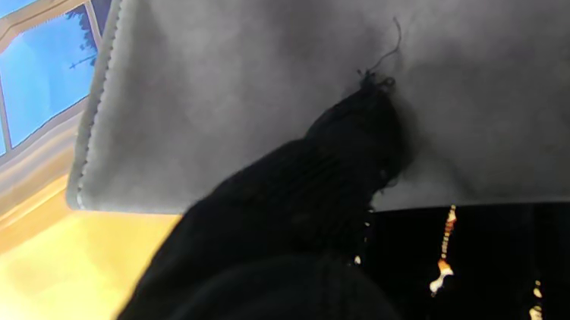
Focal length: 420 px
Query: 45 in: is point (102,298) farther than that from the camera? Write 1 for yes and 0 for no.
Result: 0
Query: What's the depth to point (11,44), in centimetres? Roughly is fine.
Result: about 82 cm
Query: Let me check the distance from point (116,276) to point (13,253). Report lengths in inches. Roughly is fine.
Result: about 7 in
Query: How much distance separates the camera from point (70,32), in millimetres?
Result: about 781 mm
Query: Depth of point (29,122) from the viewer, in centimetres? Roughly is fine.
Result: about 74 cm
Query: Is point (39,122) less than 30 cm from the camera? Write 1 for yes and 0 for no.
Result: 0
